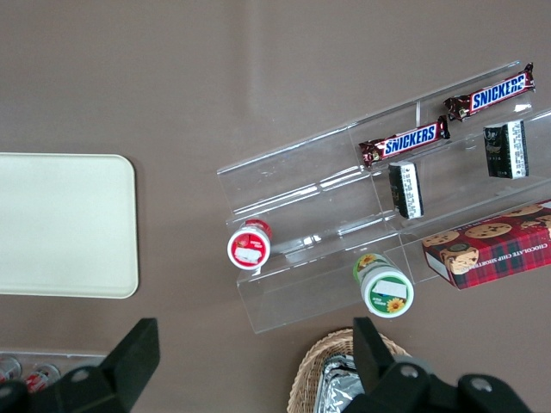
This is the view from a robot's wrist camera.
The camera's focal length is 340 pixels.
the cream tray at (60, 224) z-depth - 61.5cm
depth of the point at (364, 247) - 49.0cm
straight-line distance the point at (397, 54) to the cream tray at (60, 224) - 64.1cm
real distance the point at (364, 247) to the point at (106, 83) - 49.6cm
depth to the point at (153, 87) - 56.8cm
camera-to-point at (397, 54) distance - 53.8cm
